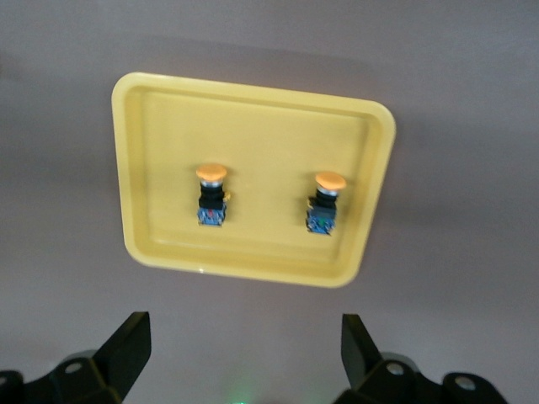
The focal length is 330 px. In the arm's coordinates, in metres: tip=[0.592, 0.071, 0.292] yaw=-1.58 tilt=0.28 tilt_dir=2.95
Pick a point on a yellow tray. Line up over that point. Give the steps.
Yellow tray: pixel (274, 136)
Spot straight below the gripper: (272, 163)
Gap right in the picture ~ 0.003 m
Gap up in the picture ~ 0.035 m
Picture right, in the arm's axes = (cos(yaw), sin(yaw)) = (cos(-1.58), sin(-1.58)) = (-0.009, -1.000)
Picture up, in the arm's axes = (-sin(yaw), cos(yaw)) = (1.000, -0.009)
Move = gap right * picture right + gap up * picture up = 0.003 * (-0.009, -1.000) + 0.035 * (1.000, -0.009) = (0.035, -0.003) m
New position = tip + move = (0.592, 0.071) + (0.035, -0.003) = (0.627, 0.068) m
Length of the move = sqrt(0.035**2 + (-0.003)**2) = 0.035 m
Lined up before moving (within 0.02 m)? 0.035 >= 0.02, so no
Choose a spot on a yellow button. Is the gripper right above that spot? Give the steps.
Yellow button: pixel (330, 181)
Spot straight below the gripper: (272, 163)
Gap right in the picture ~ 0.074 m
Gap up in the picture ~ -0.017 m
Picture right, in the arm's axes = (cos(yaw), sin(yaw)) = (cos(-1.58), sin(-1.58)) = (-0.009, -1.000)
Picture up, in the arm's axes = (-sin(yaw), cos(yaw)) = (1.000, -0.009)
Move = gap right * picture right + gap up * picture up = 0.074 * (-0.009, -1.000) + (-0.017) * (1.000, -0.009) = (-0.018, -0.074) m
New position = tip + move = (0.592, 0.071) + (-0.018, -0.074) = (0.574, -0.003) m
Length of the move = sqrt((-0.018)**2 + (-0.074)**2) = 0.076 m
Lined up (within 0.02 m)? 0.076 >= 0.02, so no
